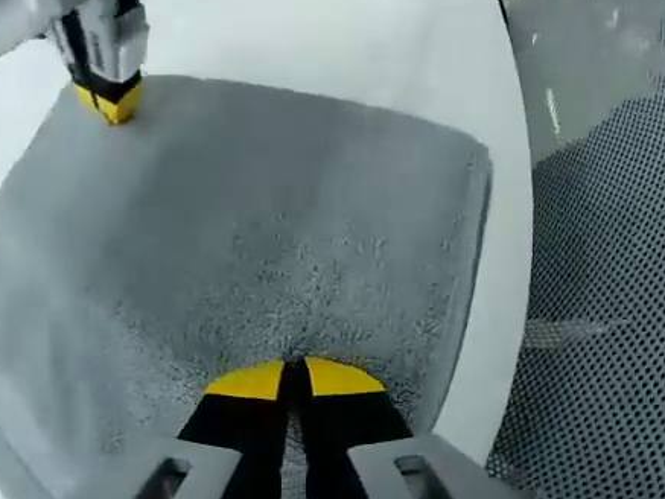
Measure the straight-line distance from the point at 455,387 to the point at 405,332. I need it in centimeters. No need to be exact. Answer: Around 3 cm, point to point.
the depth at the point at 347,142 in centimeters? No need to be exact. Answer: Maybe 16 cm.
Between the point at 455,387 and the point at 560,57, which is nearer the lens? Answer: That's the point at 455,387.
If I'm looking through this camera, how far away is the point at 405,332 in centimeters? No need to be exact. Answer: The camera is 13 cm from the point at 405,332.
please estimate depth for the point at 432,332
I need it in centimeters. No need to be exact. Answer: Approximately 13 cm.
